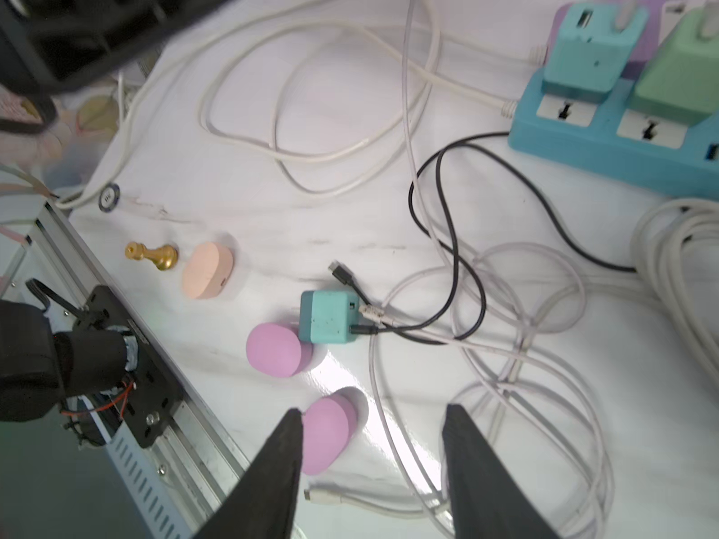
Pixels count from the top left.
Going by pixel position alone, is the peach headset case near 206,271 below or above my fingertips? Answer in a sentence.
The peach headset case near 206,271 appears above the fingertips in the picture.
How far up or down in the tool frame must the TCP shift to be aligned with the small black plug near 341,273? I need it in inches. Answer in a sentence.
The gripper's vertical error to the small black plug near 341,273, expressed in its own frame, is 1.8 in down.
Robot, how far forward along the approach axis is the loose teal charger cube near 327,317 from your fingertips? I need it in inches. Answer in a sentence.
Only counting the approach direction, the loose teal charger cube near 327,317 is forward of the fingertip plane by 5.6 in.
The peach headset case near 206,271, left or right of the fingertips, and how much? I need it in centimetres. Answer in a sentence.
To line the gripper up with the peach headset case near 206,271, it needs to move 16.8 cm left.
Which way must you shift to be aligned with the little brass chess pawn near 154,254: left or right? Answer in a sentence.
Horizontally, the little brass chess pawn near 154,254 is offset from the gripper to the left.
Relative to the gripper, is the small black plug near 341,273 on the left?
yes
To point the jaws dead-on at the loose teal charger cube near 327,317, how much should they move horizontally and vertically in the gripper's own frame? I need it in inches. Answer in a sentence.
The sideways and vertical offset from the gripper's axis to the loose teal charger cube near 327,317 is 1.4 in left and 2.6 in down.
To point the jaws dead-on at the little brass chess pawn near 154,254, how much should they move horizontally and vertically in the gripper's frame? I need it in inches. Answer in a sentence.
To line the gripper up with the little brass chess pawn near 154,254 in its own frame, it should move 9.6 in left and 2.4 in down.
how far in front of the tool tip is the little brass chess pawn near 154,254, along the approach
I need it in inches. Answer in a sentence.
The fingertips would draw level with the little brass chess pawn near 154,254 after a forward move of 9.6 in.
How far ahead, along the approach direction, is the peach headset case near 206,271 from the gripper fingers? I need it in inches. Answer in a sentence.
The fingertips would draw level with the peach headset case near 206,271 after a forward move of 8.1 in.
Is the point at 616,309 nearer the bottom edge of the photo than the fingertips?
No.
